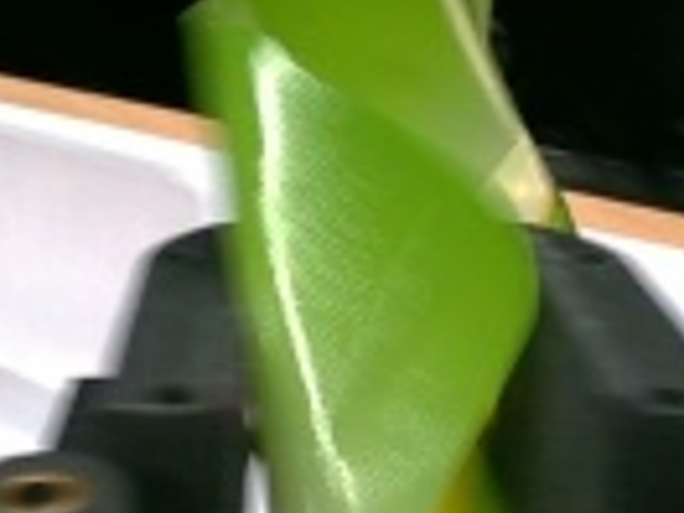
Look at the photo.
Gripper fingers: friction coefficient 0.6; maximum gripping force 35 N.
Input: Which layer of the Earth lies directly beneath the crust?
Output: The mantle lies directly beneath the crust.
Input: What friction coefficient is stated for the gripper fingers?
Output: The stated friction coefficient is 0.6.
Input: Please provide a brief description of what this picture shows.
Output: The picture shows a close view of a glossy, bright green, folded object in front of the dark parts of a gripper, with a white surface edged in orange-brown behind them.
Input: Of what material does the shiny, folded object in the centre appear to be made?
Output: It appears to be made of thin, glossy plastic.
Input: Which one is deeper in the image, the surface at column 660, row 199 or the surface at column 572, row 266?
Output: the surface at column 660, row 199
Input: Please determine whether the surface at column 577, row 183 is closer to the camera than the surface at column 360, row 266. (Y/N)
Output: N
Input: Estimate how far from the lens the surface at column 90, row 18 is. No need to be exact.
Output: 163 cm
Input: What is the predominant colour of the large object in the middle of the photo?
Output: Bright green
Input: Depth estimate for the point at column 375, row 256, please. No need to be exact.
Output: 9 cm
